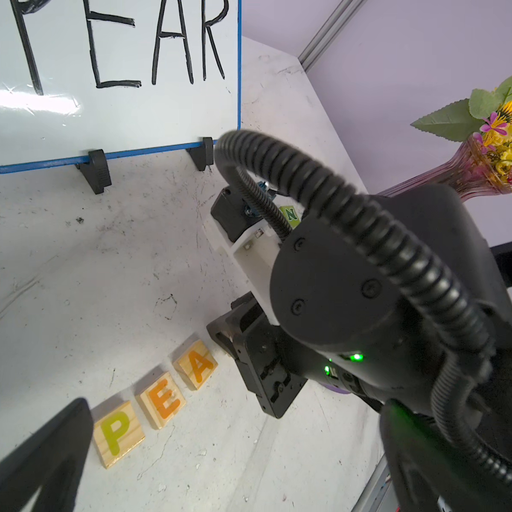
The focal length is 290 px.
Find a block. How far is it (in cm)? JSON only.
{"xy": [117, 431], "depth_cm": 20.7}
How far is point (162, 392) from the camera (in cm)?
23.4
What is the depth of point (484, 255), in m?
0.088
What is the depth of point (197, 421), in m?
0.255
